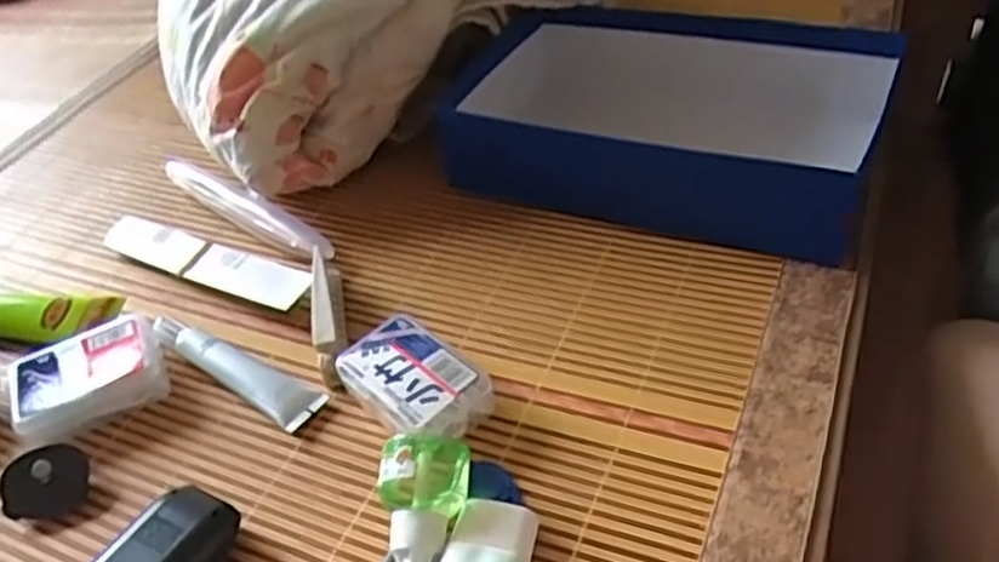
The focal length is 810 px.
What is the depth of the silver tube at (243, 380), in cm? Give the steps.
Edges: (153, 324), (312, 416)
True span ≈ 11.7 cm
Span in the image = √((312 − 153)² + (416 − 324)²) = 184 px
Distance from the camera = focal length × true span ÷ span in the image = 810 × 11.7 ÷ 184 = 51.5 cm
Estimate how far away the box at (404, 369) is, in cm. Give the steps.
Edges: (364, 335), (469, 429)
True span ≈ 8.3 cm
Span in the image = √((469 − 364)² + (429 − 335)²) = 141 px
Distance from the camera = focal length × true span ÷ span in the image = 810 × 8.3 ÷ 141 = 47.7 cm
